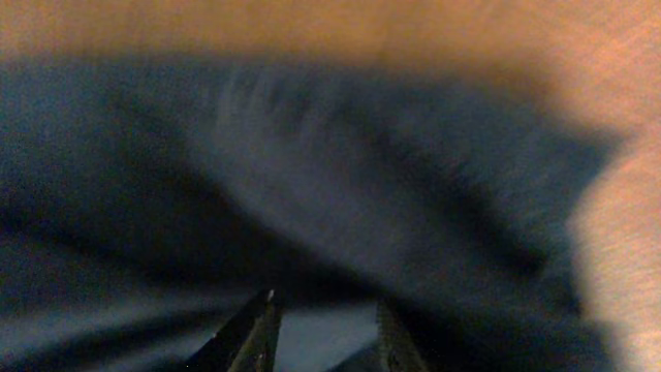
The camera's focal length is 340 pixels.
* **pixel 169,210 z distance from camera (cm):** 12
* **further back: pixel 68,56 or pixel 565,210:** pixel 68,56
* **pixel 227,262 distance from viewpoint (cm):** 11
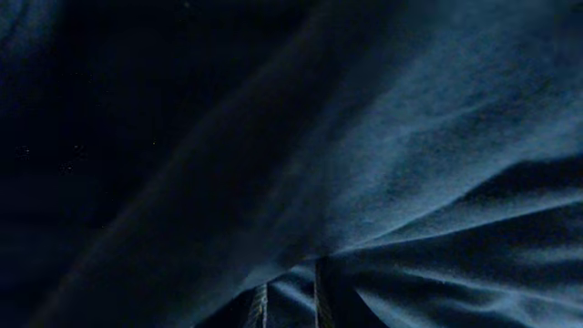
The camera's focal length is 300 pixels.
* **pixel 465,203 z distance from camera (cm):** 11
* **pixel 373,193 distance from viewpoint (cm):** 11
